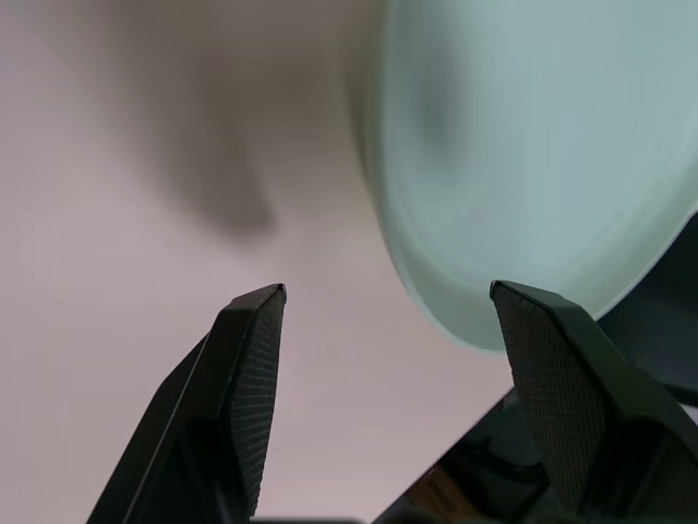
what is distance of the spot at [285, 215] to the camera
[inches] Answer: 4.9
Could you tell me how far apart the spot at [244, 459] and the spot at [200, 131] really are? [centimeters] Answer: 7.5
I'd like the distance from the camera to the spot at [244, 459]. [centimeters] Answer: 6.9
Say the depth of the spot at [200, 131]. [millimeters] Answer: 105
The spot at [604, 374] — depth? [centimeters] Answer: 6.5
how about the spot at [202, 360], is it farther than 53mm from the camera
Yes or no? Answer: Yes
